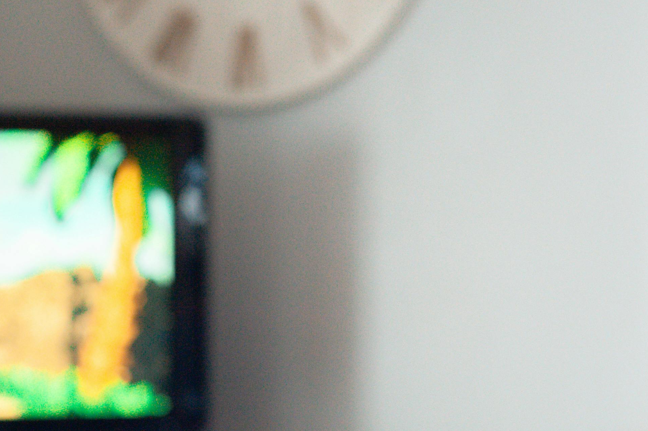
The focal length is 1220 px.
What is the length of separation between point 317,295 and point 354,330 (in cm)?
12

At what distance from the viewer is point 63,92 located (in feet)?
9.98

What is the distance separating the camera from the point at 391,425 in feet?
9.14

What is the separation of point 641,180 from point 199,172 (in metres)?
0.95

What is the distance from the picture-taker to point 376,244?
9.25 ft

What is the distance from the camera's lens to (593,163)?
262 centimetres

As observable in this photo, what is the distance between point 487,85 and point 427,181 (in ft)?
0.83

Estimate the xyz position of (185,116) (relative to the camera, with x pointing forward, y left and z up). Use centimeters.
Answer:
(266, 30, 21)

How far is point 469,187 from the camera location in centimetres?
273

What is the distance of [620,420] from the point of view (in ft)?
8.44

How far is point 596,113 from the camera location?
2620 mm

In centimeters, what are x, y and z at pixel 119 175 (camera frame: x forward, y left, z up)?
(263, 43, 8)

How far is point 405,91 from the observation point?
9.19 ft

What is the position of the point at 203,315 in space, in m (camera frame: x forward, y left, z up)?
(2.64, 0.26, -0.22)

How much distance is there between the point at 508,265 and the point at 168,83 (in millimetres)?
930

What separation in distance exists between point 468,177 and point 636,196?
38 cm

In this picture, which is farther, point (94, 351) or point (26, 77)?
point (26, 77)

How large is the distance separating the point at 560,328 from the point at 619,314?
0.13 meters

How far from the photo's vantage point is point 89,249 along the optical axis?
2.62m
